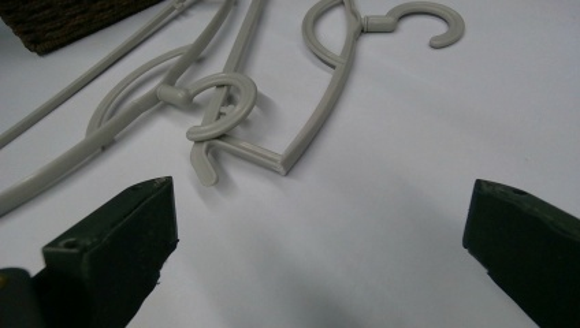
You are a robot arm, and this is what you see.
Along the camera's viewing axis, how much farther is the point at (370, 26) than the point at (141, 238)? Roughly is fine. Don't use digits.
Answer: eighteen centimetres
